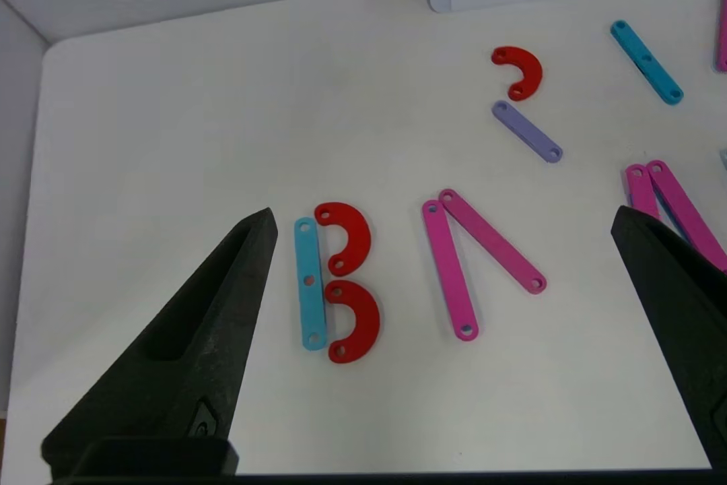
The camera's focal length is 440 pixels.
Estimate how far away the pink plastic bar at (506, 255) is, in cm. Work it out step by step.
True span ~ 12.8 cm
Edges: (442, 191), (542, 290)
Span in the image = sqrt((542 - 442)**2 + (290 - 191)**2) = 141 px
Depth = focal length * true span / span in the image = 440 * 12.8 / 141 = 39.9 cm
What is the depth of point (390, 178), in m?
0.42
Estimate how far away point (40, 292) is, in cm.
39.6
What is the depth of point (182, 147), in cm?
44.8
